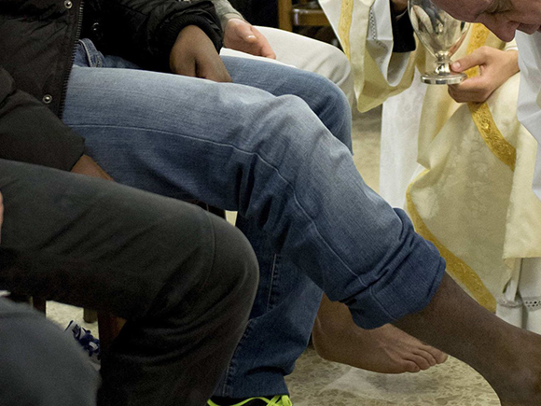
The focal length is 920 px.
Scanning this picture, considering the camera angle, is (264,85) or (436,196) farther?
(436,196)

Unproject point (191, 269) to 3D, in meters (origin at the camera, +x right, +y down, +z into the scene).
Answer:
(-0.10, 0.08, 1.13)

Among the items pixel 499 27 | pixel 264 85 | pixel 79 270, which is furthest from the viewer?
pixel 264 85

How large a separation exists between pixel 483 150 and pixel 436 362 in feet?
1.81

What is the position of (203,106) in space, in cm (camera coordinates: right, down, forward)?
(-11, -15, 146)

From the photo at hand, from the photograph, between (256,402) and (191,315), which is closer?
(191,315)

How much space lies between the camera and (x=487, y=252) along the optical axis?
2.25m

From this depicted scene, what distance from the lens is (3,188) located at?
44.4 inches

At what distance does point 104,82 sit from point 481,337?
744 mm

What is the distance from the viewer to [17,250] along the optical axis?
3.59ft

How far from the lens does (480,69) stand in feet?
7.16

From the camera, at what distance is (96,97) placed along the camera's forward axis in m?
1.53

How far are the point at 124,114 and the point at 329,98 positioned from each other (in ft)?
1.41

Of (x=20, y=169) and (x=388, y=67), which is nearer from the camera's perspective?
(x=20, y=169)

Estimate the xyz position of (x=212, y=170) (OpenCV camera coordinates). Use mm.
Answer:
(-91, -51, 1444)

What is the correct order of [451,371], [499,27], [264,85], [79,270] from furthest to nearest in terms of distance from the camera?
[451,371], [264,85], [499,27], [79,270]

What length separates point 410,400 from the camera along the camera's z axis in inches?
77.9

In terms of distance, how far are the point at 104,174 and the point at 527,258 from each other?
1.13m

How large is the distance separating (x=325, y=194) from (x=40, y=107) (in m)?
0.44

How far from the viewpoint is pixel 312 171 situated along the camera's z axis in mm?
1345

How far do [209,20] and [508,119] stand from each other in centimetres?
77

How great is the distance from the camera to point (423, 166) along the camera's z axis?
2378mm

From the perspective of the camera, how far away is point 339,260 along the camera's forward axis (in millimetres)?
1310
